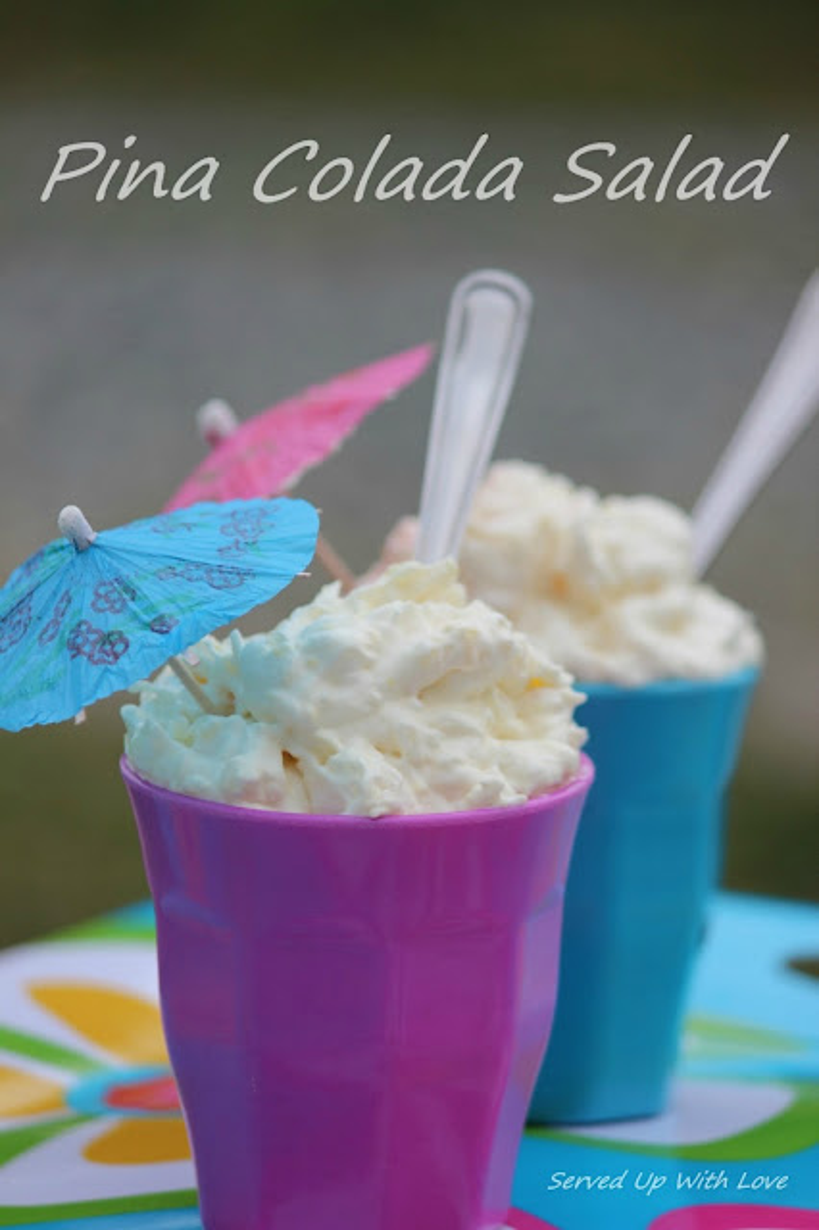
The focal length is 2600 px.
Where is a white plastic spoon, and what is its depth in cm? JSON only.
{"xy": [470, 400], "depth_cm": 49.1}
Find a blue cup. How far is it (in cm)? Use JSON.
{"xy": [641, 892], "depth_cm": 51.8}
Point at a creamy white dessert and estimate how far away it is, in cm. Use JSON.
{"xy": [366, 708], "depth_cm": 42.7}
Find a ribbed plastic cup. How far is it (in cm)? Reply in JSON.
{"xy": [354, 1002], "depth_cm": 42.6}
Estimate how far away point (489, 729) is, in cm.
43.7
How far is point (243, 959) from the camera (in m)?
0.428
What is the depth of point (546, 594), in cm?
51.5
